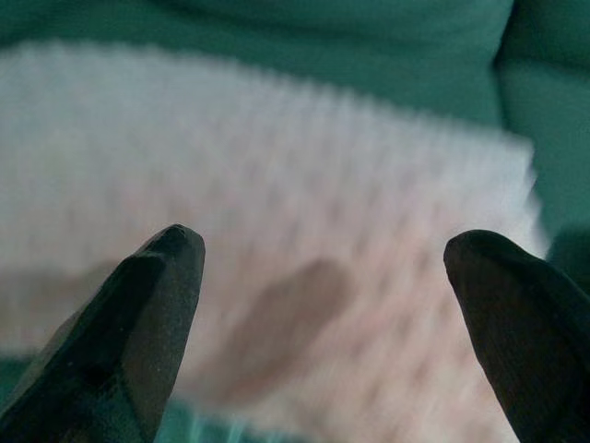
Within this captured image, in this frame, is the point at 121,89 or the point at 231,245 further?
the point at 121,89

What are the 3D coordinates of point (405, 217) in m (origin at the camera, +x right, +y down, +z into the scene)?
(0.048, -0.002, 0.162)

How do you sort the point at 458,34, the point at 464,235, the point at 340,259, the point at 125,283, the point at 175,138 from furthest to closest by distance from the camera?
1. the point at 458,34
2. the point at 175,138
3. the point at 340,259
4. the point at 464,235
5. the point at 125,283

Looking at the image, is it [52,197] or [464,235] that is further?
[52,197]

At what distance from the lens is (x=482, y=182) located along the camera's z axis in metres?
0.184

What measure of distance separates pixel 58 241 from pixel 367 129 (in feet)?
0.508

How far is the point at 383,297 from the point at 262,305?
0.151 feet

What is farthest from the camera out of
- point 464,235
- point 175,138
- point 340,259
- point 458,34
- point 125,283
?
point 458,34

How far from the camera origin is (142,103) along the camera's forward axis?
0.202 m

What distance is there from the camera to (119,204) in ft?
0.538

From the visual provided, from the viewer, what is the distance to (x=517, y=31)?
44.8cm

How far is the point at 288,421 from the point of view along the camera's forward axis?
13.2 cm

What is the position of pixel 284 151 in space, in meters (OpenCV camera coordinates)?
(-0.005, -0.034, 0.183)

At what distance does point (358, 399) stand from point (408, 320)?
1.31 inches

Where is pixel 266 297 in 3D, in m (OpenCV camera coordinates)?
(-0.010, 0.029, 0.143)

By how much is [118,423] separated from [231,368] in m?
0.080

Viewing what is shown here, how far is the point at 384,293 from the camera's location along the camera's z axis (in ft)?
0.470

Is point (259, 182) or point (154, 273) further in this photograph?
point (259, 182)

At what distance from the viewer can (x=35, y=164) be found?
17.6 centimetres

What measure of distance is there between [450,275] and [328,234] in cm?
5.8

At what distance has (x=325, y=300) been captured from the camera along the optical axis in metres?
0.142

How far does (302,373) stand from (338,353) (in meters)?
0.015

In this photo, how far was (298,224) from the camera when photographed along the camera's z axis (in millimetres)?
157
